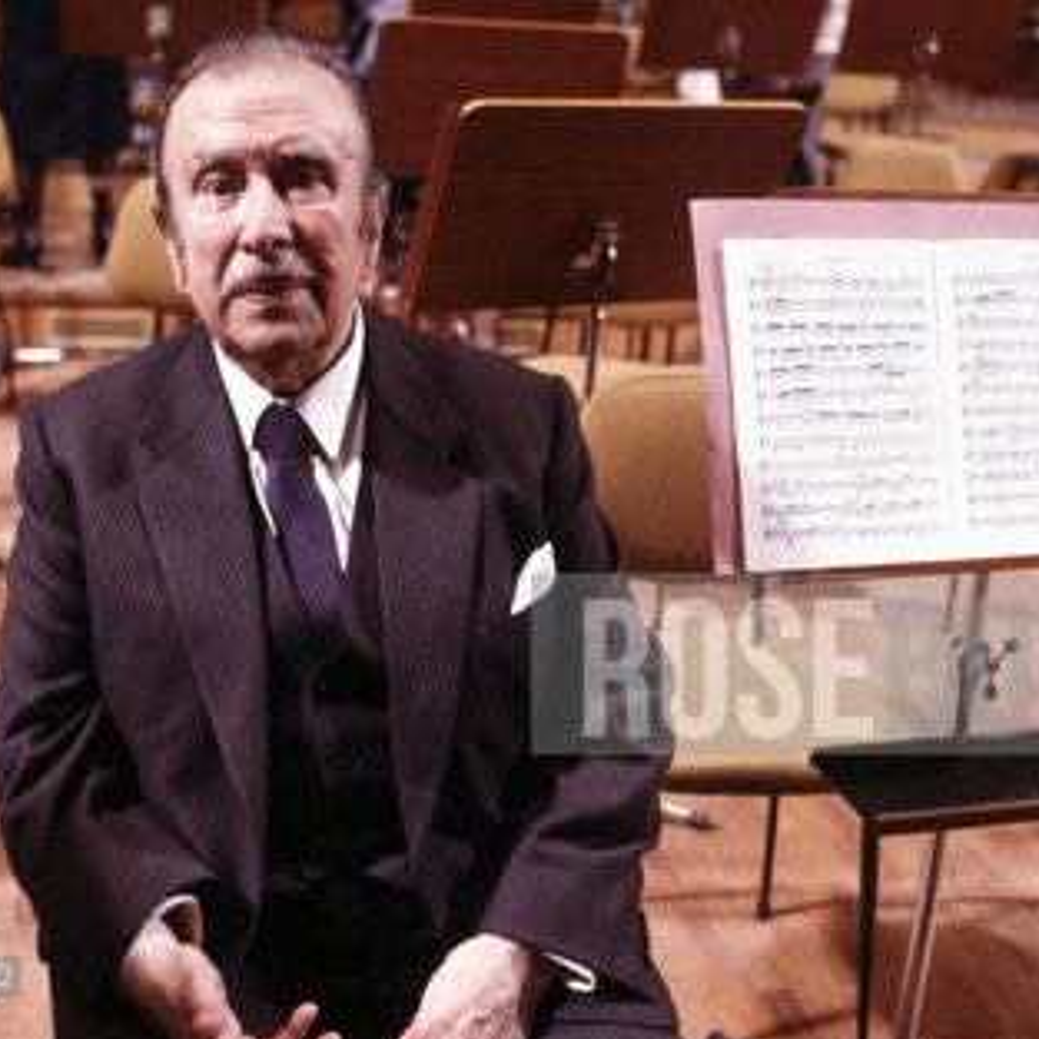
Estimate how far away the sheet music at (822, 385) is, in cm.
185.4
